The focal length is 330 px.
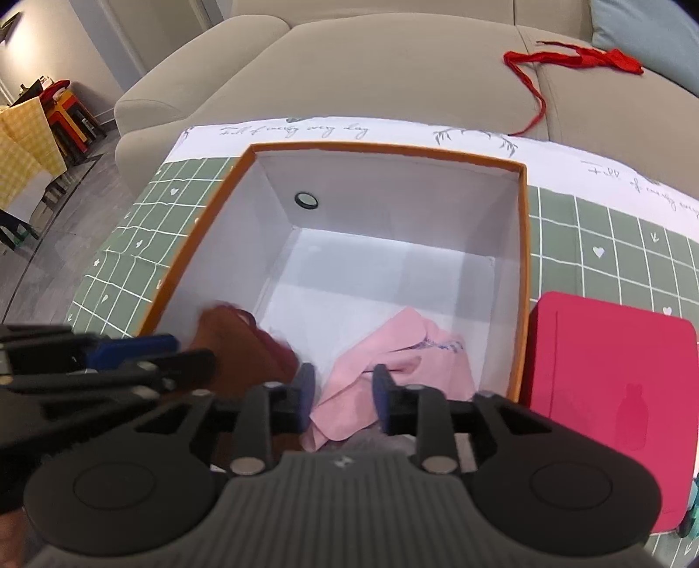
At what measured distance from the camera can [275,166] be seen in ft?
0.837

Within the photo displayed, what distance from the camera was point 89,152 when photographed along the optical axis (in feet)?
5.745

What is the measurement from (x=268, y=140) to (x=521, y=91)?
1.384 ft

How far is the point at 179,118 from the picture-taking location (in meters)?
0.612

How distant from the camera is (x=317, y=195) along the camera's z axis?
27.8 cm

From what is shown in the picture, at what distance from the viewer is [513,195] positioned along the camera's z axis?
0.642ft

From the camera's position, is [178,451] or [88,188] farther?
[88,188]

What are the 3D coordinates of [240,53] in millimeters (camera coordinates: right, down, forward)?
(-289, -673, 699)

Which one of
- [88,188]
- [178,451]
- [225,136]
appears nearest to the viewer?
[178,451]

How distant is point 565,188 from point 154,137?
31.73 inches

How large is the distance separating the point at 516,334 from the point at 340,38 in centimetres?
80.3

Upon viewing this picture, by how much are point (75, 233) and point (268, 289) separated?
1.666 meters

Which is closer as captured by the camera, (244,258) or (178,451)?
(178,451)

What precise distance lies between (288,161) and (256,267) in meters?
0.099

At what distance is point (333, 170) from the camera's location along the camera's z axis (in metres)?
0.244

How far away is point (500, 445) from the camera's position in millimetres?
66

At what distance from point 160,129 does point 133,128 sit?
0.494ft

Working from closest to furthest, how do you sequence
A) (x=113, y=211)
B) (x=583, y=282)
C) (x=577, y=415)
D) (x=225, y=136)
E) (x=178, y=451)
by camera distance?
1. (x=178, y=451)
2. (x=577, y=415)
3. (x=583, y=282)
4. (x=225, y=136)
5. (x=113, y=211)

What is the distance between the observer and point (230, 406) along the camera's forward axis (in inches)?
3.58

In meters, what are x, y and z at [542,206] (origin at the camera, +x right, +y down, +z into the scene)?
(0.210, -0.093, 0.294)

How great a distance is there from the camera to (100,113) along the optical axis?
5.557ft

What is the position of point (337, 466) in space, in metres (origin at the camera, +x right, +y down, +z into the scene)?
(-0.001, 0.035, 0.060)
